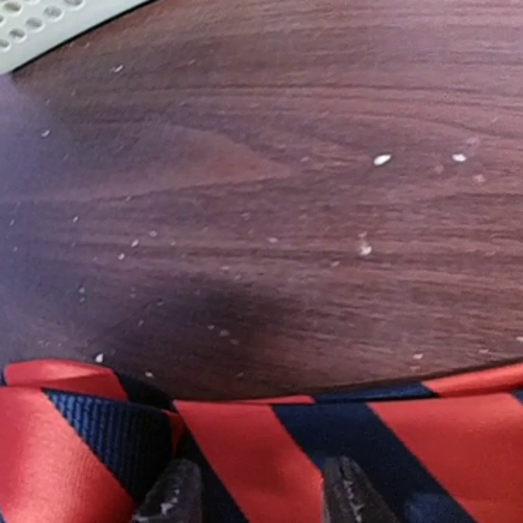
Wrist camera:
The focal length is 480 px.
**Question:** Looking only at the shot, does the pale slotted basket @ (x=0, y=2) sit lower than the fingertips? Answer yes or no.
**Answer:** No

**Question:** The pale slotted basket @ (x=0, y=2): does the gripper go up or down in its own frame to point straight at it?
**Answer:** Up

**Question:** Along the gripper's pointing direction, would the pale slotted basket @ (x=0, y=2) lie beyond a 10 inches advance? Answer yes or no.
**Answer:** No

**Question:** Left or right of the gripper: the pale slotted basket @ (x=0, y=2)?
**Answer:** left

